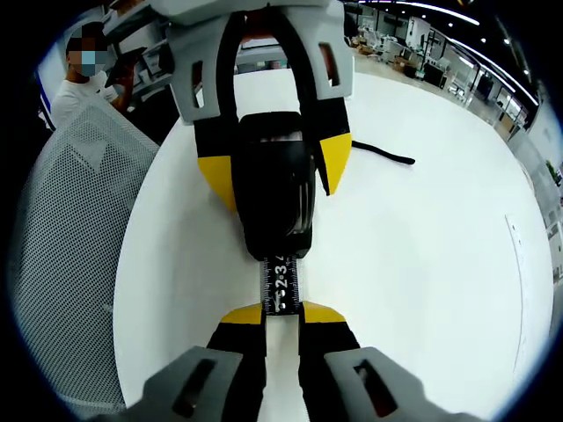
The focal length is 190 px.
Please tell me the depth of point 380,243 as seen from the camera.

5.6 in.

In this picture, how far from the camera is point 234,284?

5.2 in.

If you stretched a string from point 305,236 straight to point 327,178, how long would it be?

1.6 in.

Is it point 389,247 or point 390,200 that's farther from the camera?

Point 390,200.

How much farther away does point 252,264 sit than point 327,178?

0.9 in.

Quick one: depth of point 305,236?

4.6 in.

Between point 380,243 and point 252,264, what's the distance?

4.2 in.

